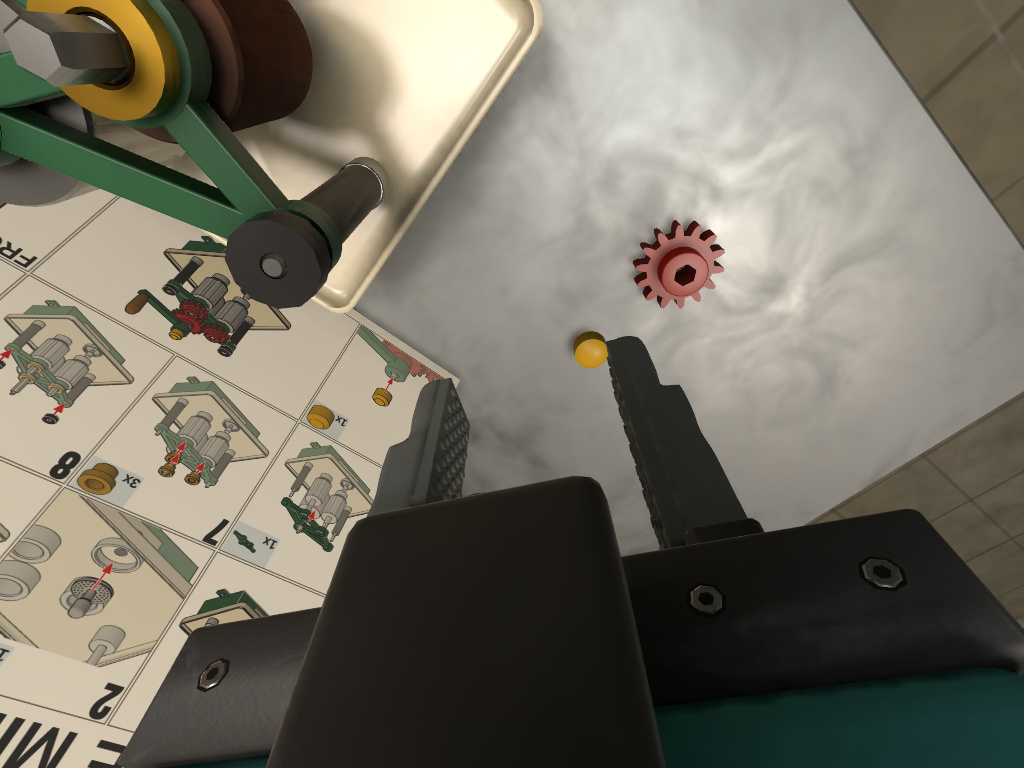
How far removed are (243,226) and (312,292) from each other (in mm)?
27

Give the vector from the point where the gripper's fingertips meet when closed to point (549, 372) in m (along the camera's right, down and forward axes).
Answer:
(0.024, -0.010, 0.256)

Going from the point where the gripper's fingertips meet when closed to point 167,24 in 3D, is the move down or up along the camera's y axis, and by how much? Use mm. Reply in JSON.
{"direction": "up", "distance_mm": 100}

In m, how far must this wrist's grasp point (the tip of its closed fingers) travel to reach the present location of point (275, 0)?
0.179

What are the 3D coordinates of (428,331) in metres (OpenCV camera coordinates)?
(-0.065, -0.041, 0.394)

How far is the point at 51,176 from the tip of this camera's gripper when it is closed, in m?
0.184

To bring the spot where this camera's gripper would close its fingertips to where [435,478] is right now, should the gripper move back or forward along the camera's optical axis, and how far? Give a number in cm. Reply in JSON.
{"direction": "back", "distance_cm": 3.6}

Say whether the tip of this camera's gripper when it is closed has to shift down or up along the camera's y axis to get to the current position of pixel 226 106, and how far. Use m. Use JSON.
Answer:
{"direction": "up", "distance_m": 0.091}

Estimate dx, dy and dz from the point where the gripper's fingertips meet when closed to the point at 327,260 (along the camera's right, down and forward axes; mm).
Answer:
(-69, -42, 10)

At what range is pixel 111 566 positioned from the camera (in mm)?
261

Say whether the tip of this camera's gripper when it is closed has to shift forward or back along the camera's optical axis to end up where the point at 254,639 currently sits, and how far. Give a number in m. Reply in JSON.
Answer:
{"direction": "back", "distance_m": 0.081}

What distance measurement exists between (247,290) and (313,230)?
0.030 m

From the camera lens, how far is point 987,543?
172.0 cm

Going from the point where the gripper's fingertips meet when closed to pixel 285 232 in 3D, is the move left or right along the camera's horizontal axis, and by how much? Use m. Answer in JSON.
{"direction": "left", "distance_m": 0.077}

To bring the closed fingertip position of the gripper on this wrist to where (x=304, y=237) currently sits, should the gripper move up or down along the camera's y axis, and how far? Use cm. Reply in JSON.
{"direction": "up", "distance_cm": 4.6}

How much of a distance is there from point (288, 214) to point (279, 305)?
0.030 m

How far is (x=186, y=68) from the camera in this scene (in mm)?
145

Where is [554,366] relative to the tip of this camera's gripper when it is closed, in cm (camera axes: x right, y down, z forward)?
(2.8, -1.5, 25.3)

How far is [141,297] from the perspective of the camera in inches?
11.94

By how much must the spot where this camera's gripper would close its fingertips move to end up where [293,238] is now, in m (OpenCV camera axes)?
(-0.075, -0.045, -0.002)
